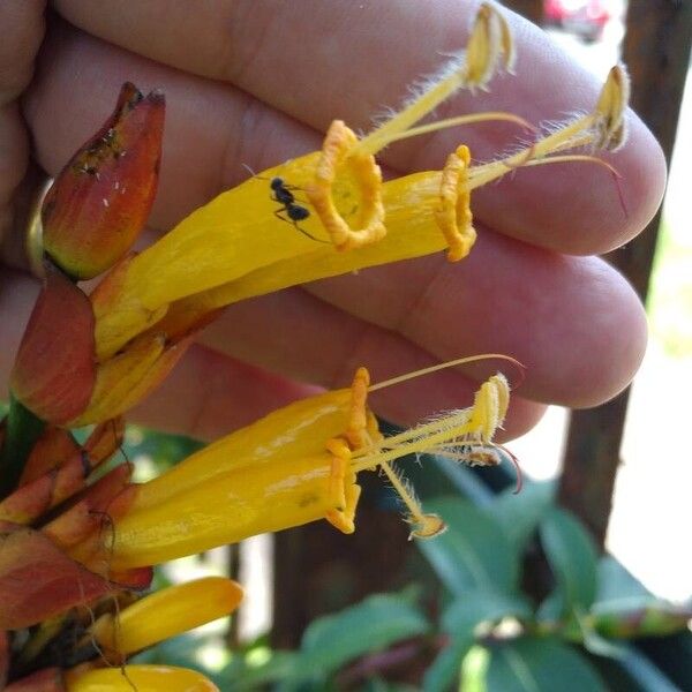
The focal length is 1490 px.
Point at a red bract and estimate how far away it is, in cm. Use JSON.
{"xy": [106, 189], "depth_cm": 16.8}
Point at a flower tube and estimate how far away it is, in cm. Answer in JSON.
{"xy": [286, 475], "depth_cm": 17.2}
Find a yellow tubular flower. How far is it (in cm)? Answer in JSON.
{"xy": [341, 215], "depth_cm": 16.3}
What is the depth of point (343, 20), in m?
0.207
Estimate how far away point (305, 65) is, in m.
0.213
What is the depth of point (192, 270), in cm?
17.1
